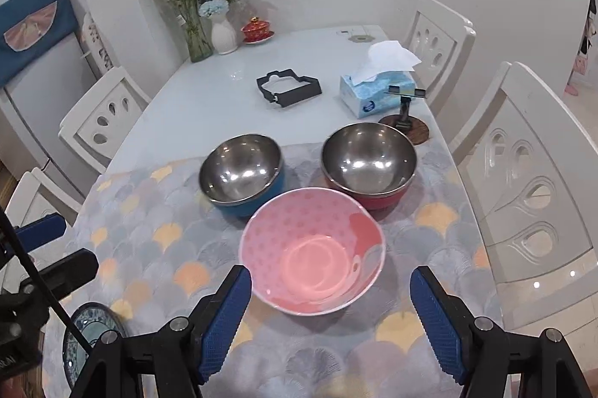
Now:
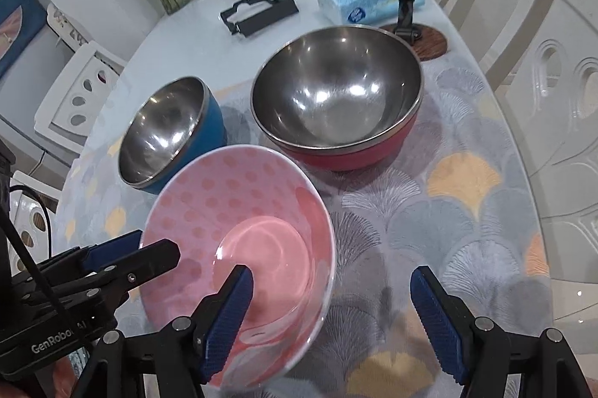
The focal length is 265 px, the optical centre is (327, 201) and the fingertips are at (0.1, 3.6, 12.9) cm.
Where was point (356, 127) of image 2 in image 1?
[373, 185]
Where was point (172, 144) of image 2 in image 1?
[241, 179]
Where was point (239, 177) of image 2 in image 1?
[311, 207]
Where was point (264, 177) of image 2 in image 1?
[329, 207]
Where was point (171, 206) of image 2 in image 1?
[263, 220]
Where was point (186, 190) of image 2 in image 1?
[275, 211]
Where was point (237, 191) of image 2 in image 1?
[307, 216]
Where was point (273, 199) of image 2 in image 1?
[329, 222]
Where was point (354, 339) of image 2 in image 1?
[378, 305]
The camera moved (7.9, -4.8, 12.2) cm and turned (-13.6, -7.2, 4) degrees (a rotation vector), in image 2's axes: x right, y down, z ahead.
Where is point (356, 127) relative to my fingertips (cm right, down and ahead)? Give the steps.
Match in image 1: (373, 185)
Lens distortion: small
Corrected for the turn = (373, 185) rotated by (13.6, 7.2, -4) degrees = (408, 113)
Disparity in x = 408 - 356 = 52 px
Pixels from centre = 408 - 327 = 81 px
Depth = (focal length * move right - pixels from centre * move ahead) / disparity = (265 * 7.9 - 81 * 12.2) / 52 = (2093.5 - 988.2) / 52 = 1105.3 / 52 = 21.3 cm
Right of the camera ~ 2.4 cm
Down from the camera ~ -6.1 cm
Offset = (right, down, depth) - fingertips = (2.4, -6.1, 21.3) - (0.1, 3.6, 12.9) = (2.3, -9.7, 8.4) cm
Is that point where the fingertips would close? no
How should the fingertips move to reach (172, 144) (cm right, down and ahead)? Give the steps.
Match in image 1: (241, 179)
Lens distortion: too large to triangulate
Estimated depth ~ 25.1 cm
Right of the camera ~ -17.1 cm
Down from the camera ~ -6.4 cm
Offset = (right, down, depth) - fingertips = (-17.1, -6.4, 25.1) - (0.1, 3.6, 12.9) = (-17.2, -10.0, 12.2) cm
Is that point where the fingertips would close? no
